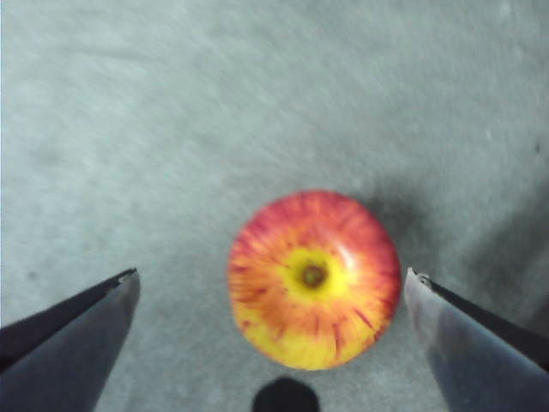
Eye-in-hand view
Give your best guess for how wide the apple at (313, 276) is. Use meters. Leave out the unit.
0.061

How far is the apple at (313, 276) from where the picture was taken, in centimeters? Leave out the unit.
13.6

